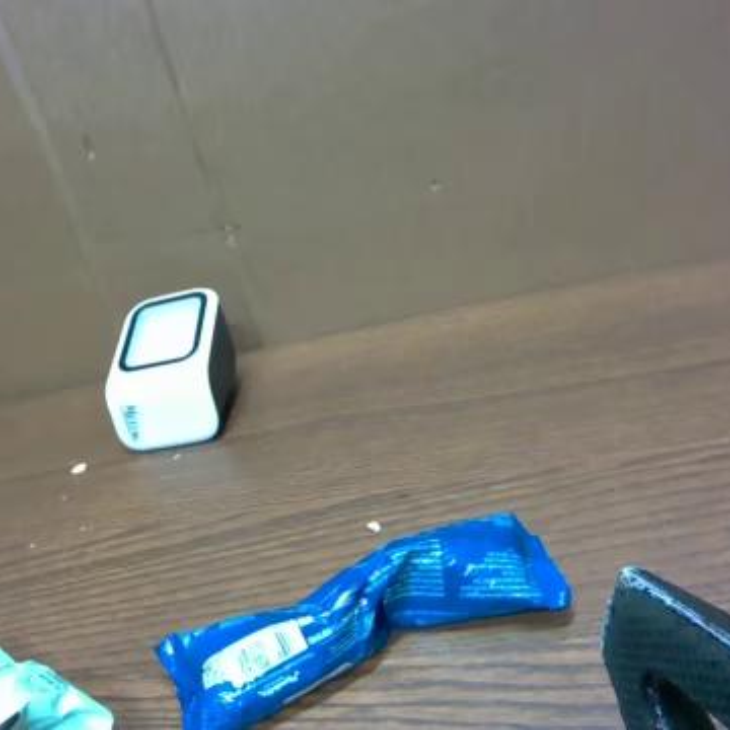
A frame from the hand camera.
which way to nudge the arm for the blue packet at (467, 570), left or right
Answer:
Right
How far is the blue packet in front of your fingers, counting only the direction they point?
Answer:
Approx. 161 millimeters
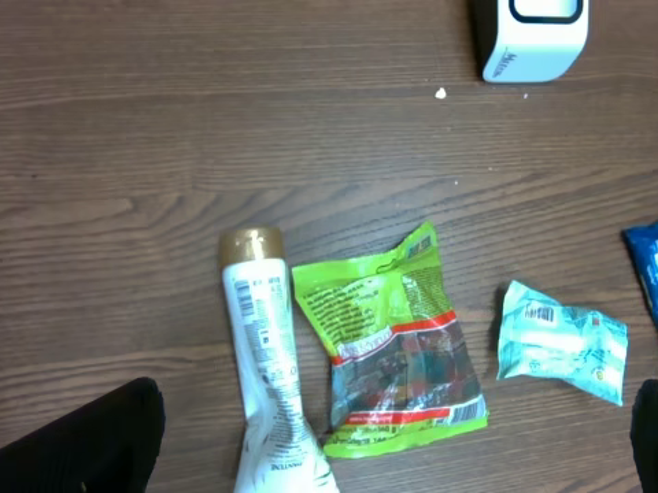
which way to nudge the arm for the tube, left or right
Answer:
Left
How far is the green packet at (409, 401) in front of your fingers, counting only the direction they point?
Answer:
Approx. 186 millimeters
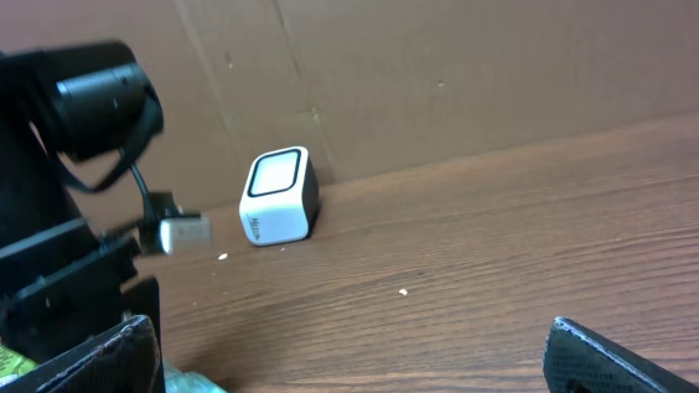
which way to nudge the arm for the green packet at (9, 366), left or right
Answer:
Left
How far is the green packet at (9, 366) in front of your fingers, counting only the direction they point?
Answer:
Approx. 195 millimeters
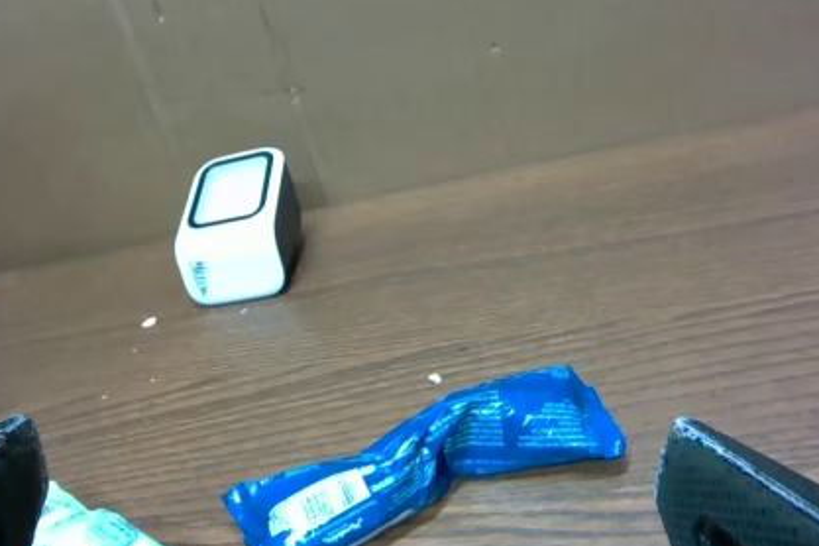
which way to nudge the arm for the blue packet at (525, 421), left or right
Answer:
Right
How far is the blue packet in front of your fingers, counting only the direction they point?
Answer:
Approx. 161 millimeters
